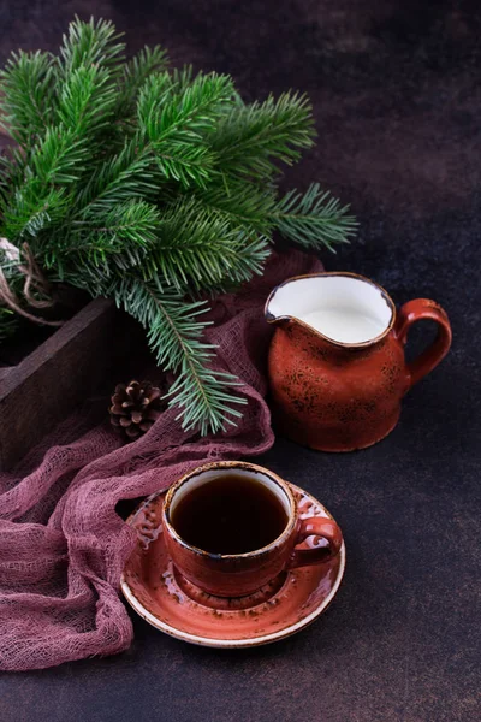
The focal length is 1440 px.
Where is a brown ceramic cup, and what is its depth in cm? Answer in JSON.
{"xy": [256, 560], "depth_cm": 91.0}
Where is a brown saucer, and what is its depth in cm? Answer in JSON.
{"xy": [217, 611], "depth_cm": 94.2}
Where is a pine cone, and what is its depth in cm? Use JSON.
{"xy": [136, 408], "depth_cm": 106.6}
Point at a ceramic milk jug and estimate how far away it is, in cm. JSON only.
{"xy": [343, 357], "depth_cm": 104.2}
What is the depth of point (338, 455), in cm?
108.2
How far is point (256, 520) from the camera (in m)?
0.950
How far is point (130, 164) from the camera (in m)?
1.059
